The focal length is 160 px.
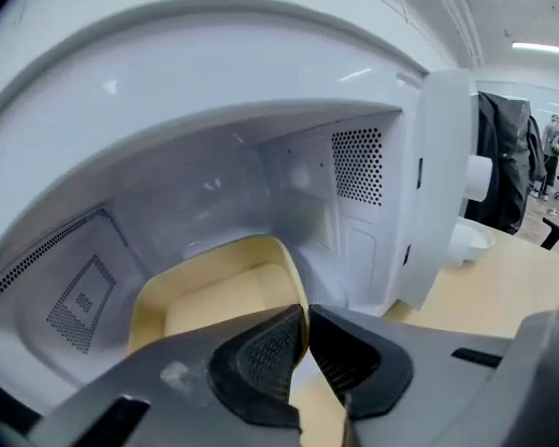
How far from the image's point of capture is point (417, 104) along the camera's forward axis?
0.213 feet

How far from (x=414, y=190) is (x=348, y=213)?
5.8 centimetres

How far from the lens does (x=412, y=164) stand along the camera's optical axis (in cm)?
7.9

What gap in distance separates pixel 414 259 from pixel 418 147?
0.102 metres

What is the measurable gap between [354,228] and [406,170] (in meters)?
0.069

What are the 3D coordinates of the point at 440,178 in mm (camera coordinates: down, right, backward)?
(-34, 117, -84)

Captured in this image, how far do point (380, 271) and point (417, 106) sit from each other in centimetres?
13.3

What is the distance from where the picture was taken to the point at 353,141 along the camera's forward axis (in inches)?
4.11

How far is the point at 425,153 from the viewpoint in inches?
3.20

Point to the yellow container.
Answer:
[208, 300]

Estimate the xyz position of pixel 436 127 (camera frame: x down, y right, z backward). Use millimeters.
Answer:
(-67, 104, -70)

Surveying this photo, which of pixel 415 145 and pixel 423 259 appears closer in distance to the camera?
pixel 415 145

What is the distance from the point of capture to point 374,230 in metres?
0.118

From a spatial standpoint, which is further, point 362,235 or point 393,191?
point 362,235

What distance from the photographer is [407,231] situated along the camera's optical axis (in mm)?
105

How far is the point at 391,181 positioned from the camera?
9.1 centimetres

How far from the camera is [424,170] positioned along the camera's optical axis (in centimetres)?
8.8

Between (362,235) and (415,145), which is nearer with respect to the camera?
(415,145)
